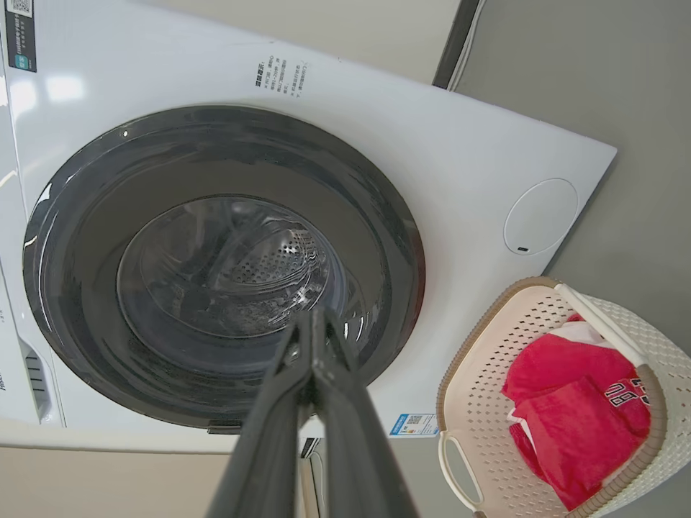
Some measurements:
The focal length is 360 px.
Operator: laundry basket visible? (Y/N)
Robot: Y
